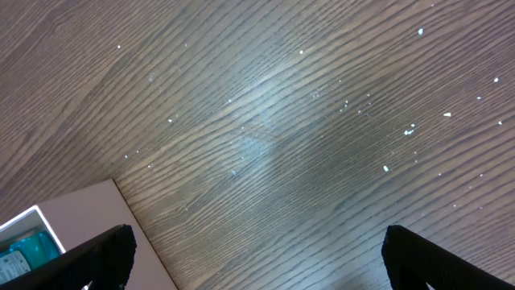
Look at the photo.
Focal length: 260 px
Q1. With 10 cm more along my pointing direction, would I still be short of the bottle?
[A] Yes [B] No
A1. [A]

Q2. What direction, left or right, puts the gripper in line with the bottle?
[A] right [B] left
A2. [B]

